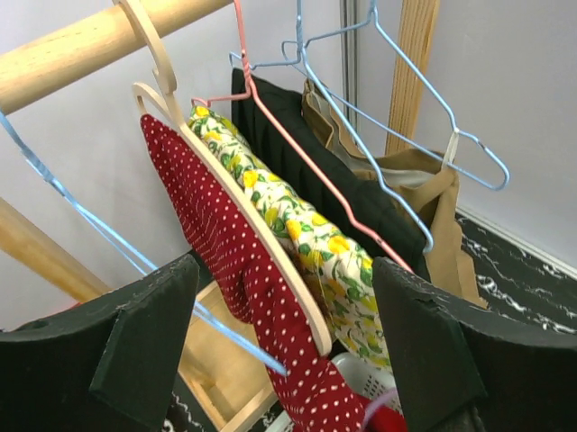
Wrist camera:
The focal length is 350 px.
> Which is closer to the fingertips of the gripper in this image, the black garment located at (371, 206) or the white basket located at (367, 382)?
the black garment
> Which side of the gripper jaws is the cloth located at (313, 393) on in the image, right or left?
right
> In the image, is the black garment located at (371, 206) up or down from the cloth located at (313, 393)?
up
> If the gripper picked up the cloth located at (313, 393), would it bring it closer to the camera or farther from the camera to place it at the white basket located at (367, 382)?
farther
